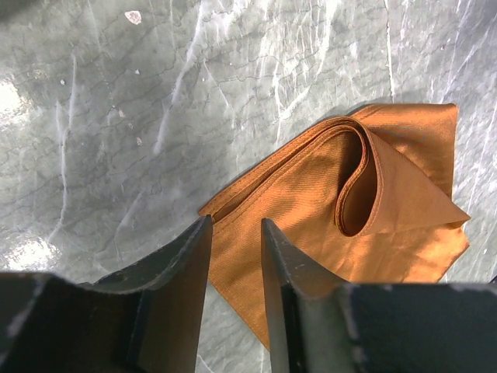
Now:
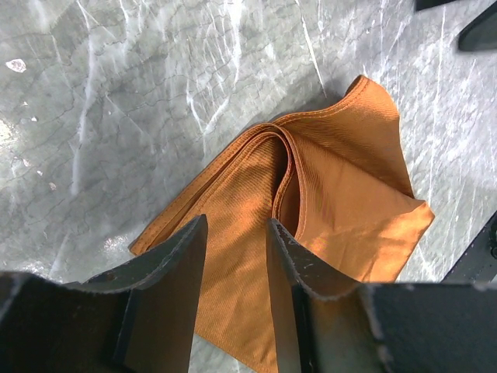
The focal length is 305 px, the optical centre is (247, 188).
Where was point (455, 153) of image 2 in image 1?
[495, 186]
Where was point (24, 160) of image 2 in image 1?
[120, 110]
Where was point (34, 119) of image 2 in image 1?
[137, 72]
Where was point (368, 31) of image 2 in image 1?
[442, 48]
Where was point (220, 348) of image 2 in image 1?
[254, 333]
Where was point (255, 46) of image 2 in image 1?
[342, 42]
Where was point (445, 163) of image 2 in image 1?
[485, 193]
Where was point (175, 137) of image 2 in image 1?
[255, 116]
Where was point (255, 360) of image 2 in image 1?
hidden
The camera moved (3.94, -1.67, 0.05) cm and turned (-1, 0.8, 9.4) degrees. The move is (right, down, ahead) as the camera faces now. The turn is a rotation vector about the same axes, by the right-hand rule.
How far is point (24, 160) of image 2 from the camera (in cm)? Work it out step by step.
Match in image 1: (120, 110)
Lens distortion: small
Without the rotation = (120, 110) rotated by (1, -0.8, -9.4) degrees = (103, 126)
Parallax in x = 103 − 24 = 79 px
Pixels from centre = 103 − 247 = -144 px
Depth = (focal length × move right − pixels from centre × move ahead) / parallax = (305 × 3.94 − (-144) × 0.05) / 79 = (1201.7 − (-7.2)) / 79 = 1208.9 / 79 = 15.3 cm
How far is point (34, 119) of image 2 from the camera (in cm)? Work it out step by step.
Match in image 1: (137, 72)
Lens distortion: small
Without the rotation = (137, 72) rotated by (1, -0.8, -9.4) degrees = (113, 85)
Parallax in x = 113 − 34 = 79 px
Pixels from centre = 113 − 247 = -134 px
Depth = (focal length × move right − pixels from centre × move ahead) / parallax = (305 × 3.94 − (-134) × 0.05) / 79 = (1201.7 − (-6.7)) / 79 = 1208.4 / 79 = 15.3 cm
